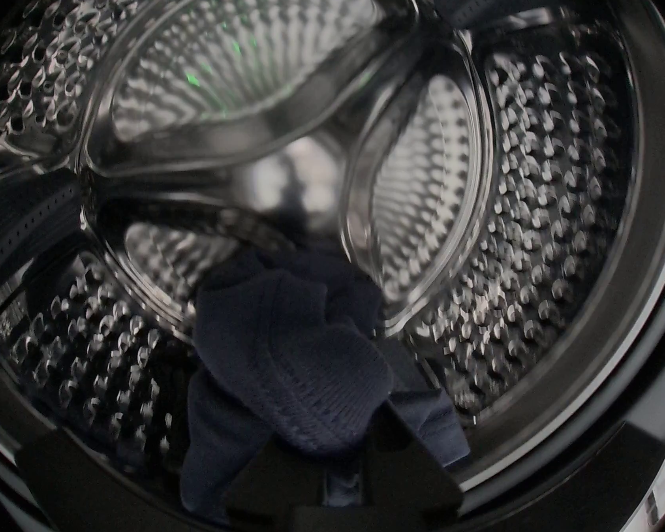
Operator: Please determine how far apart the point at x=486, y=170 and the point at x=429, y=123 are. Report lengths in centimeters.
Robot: 11.0
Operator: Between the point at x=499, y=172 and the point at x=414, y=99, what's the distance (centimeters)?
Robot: 15.5
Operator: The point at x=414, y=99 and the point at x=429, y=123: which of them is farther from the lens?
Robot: point at x=429, y=123
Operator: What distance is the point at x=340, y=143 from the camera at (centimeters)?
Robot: 15.5
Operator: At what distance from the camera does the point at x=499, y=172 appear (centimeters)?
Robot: 20.8
